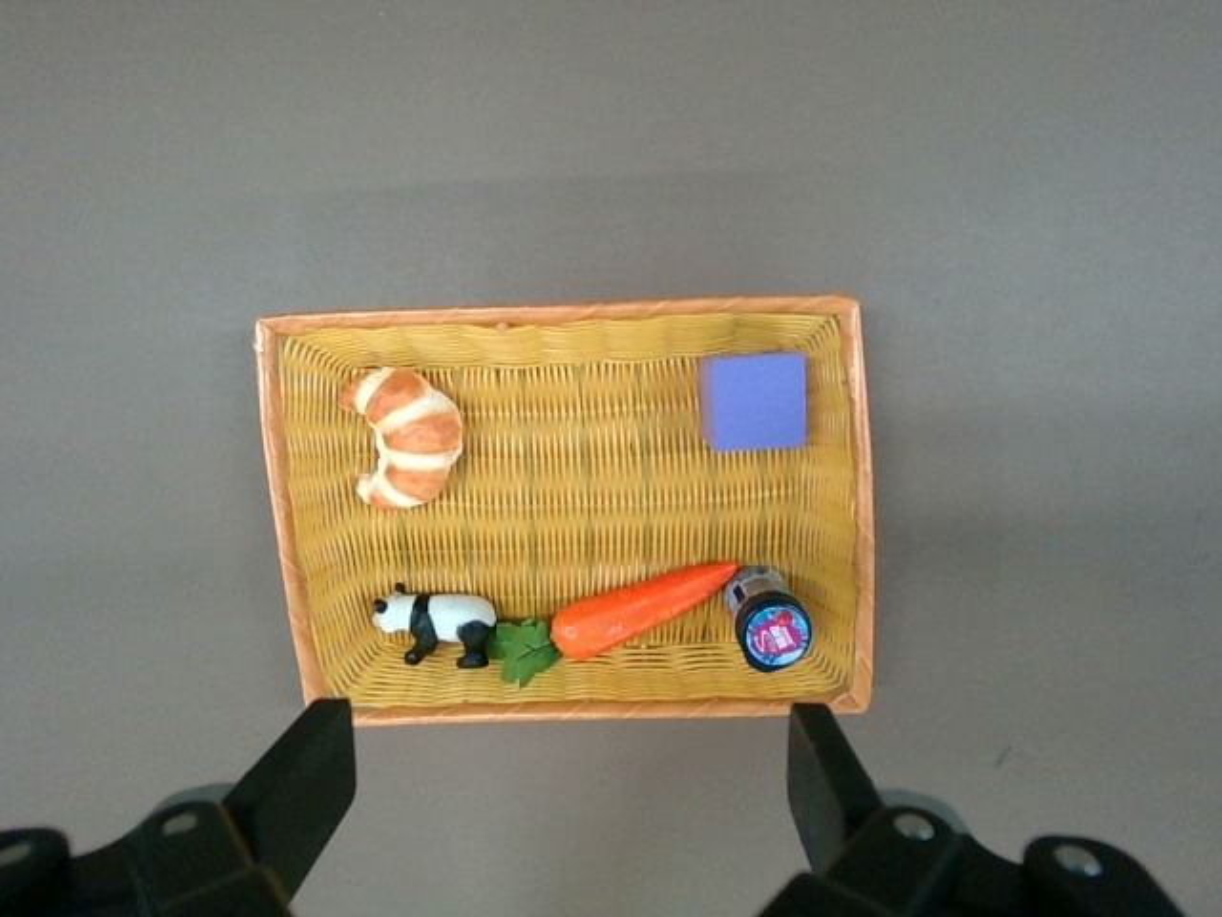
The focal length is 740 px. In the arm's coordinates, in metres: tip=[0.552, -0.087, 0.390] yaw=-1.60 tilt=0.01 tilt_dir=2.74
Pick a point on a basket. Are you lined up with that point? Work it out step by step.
Basket: pixel (587, 488)
Where the gripper would land: (606, 498)
Offset right in the image ~ -0.014 m
Offset up in the image ~ 0.008 m
Image right, in the arm's axes = (cos(yaw), sin(yaw)) = (cos(-1.60), sin(-1.60)) = (-0.029, -1.000)
Image up, in the arm's axes = (-sin(yaw), cos(yaw)) = (1.000, -0.029)
Move = offset right * image right + offset up * image up = -0.014 * (-0.029, -1.000) + 0.008 * (1.000, -0.029) = (0.008, 0.014) m
Target = tip + move = (0.552, -0.087) + (0.008, 0.014) = (0.560, -0.073) m
Length of the move = sqrt(0.008**2 + 0.014**2) = 0.016 m
Lined up (within 0.02 m)? 0.016 < 0.02, so yes
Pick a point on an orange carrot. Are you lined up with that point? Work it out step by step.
Orange carrot: pixel (592, 625)
Where the gripper would land: (606, 498)
Offset right in the image ~ -0.010 m
Offset up in the image ~ -0.087 m
Image right, in the arm's axes = (cos(yaw), sin(yaw)) = (cos(-1.60), sin(-1.60)) = (-0.029, -1.000)
Image up, in the arm's axes = (-sin(yaw), cos(yaw)) = (1.000, -0.029)
Move = offset right * image right + offset up * image up = -0.010 * (-0.029, -1.000) + (-0.087) * (1.000, -0.029) = (-0.087, 0.013) m
Target = tip + move = (0.552, -0.087) + (-0.087, 0.013) = (0.465, -0.074) m
Length of the move = sqrt((-0.087)**2 + 0.013**2) = 0.088 m
Lined up (within 0.02 m)? 0.088 >= 0.02, so no
